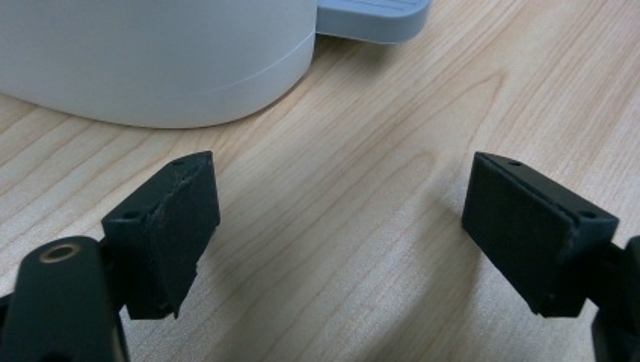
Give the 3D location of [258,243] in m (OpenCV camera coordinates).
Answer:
(-0.019, 0.019, 0.101)

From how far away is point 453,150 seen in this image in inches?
4.55

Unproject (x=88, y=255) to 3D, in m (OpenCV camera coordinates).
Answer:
(-0.044, 0.014, 0.062)

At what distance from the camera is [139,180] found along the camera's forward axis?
0.11 metres

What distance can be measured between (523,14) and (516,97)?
0.05 m

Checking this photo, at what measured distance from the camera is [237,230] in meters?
0.10

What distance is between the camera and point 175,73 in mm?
93

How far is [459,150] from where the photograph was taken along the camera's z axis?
0.379 feet

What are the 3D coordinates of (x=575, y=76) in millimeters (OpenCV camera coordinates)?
(102, -42, 130)

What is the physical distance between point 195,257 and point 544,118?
5.07 inches

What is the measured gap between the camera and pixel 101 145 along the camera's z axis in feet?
0.38

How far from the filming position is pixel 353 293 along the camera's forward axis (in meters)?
0.10

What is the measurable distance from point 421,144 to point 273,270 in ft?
0.22

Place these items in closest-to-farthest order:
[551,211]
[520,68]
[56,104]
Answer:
[551,211], [56,104], [520,68]

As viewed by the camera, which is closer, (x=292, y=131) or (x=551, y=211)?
(x=551, y=211)

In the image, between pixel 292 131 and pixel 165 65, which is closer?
pixel 165 65

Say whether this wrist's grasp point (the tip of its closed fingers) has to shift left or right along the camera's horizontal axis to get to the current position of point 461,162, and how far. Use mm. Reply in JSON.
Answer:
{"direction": "right", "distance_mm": 39}

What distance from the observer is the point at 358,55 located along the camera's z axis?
13.3 centimetres

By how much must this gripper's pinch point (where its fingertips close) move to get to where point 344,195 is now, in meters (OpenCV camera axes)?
(-0.002, 0.003, -0.004)

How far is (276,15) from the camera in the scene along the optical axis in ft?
0.30

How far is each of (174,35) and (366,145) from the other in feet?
0.22

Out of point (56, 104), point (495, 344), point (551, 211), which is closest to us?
point (551, 211)

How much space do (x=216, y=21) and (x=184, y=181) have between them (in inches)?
1.63

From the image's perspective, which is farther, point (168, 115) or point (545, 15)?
point (545, 15)

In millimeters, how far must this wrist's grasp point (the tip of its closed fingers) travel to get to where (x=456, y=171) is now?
37

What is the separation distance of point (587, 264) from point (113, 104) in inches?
5.17

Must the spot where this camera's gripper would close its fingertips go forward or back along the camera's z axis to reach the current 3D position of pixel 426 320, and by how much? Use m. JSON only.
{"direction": "back", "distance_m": 0.019}
